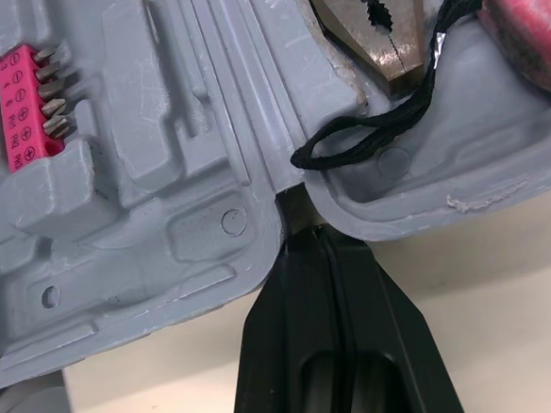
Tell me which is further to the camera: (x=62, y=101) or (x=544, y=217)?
(x=62, y=101)

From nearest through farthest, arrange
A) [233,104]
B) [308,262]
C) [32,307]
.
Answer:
[308,262] < [233,104] < [32,307]

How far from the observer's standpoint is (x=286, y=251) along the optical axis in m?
0.080

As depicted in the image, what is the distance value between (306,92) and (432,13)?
4.1 cm

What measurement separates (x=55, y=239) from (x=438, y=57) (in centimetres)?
12.8

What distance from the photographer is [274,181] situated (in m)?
0.087

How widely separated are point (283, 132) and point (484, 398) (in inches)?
3.55

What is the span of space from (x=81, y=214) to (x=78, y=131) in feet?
0.102

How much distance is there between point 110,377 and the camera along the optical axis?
0.435 ft

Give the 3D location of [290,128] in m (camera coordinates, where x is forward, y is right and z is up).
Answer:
(0.086, 0.003, 0.018)

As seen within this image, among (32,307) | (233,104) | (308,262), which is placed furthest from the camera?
(32,307)

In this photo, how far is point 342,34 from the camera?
0.096 m

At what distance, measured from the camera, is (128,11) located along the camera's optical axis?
0.117 meters

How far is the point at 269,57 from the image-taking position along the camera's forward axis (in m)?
0.092

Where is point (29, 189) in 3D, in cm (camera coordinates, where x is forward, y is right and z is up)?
(11.8, -7.8, 0.6)

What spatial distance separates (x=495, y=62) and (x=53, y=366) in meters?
0.143

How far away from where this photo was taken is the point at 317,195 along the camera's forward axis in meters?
0.083

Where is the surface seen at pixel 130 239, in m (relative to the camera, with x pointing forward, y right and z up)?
(0.116, -0.045, -0.010)

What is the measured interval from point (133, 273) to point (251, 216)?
0.049 metres

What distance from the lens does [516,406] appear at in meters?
0.098

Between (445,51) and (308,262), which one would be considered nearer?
(308,262)

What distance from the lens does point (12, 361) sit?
11.1 cm
